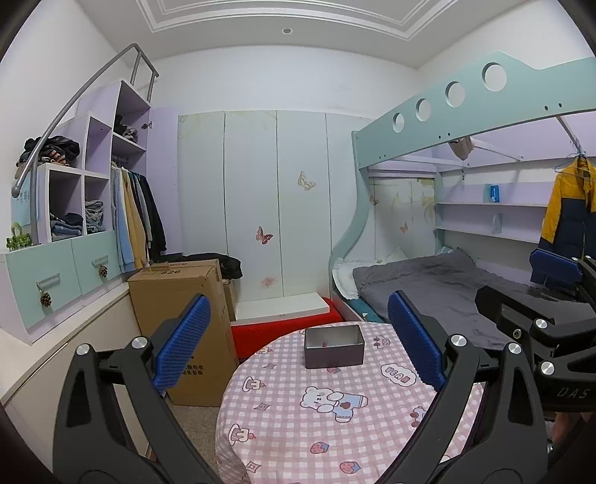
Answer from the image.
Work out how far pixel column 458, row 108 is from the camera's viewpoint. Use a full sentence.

Relative to the camera, pixel column 458, row 108 sits at a depth of 0.690 m.

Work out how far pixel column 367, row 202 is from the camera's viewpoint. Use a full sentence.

Relative to the camera, pixel column 367, row 202 sits at a depth of 1.785 m.

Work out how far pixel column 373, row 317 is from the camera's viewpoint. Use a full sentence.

Relative to the camera, pixel column 373, row 317 sits at a depth of 1.208 m.

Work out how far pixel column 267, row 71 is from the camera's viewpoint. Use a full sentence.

Relative to the camera, pixel column 267, row 71 sits at a depth of 1.571 m.

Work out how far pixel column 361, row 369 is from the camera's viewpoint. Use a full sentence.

Relative to the camera, pixel column 361, row 369 sits at a depth of 0.457 m.

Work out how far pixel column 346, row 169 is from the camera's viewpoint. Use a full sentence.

Relative to the camera, pixel column 346, row 169 sits at a depth of 1.760 m.

